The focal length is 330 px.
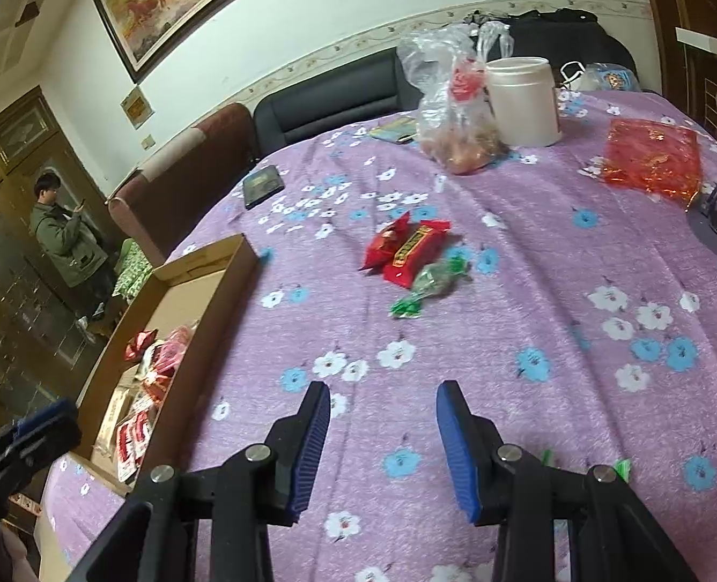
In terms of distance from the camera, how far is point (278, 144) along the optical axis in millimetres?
1544

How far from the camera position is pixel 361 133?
58.3cm

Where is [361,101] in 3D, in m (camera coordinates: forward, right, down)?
(1.322, 0.002, -0.861)

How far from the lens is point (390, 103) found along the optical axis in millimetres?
1275

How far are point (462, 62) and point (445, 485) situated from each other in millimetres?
392

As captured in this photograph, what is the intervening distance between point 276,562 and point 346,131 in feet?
2.260

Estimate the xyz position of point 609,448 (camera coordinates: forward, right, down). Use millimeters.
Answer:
(115, 125, 78)

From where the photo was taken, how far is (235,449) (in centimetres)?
21.1

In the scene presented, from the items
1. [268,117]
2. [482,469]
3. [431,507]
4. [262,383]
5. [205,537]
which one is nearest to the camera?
[482,469]

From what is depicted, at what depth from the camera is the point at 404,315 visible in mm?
238

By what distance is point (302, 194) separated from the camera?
1.578 ft

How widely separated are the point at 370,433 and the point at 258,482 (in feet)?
0.417

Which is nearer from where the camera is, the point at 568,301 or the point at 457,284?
the point at 568,301

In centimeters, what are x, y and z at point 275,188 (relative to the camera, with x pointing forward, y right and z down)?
(54.1, -14.5, -17.8)

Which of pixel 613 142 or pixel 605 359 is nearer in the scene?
pixel 605 359

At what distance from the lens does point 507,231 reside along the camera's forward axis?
0.739 ft

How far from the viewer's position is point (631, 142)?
24.9 centimetres

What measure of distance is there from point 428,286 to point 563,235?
120 millimetres

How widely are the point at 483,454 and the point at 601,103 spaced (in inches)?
21.64

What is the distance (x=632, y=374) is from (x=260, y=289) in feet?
1.099

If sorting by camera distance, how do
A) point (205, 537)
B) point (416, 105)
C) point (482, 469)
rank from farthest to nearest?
point (416, 105), point (205, 537), point (482, 469)

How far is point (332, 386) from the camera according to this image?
21.9 cm
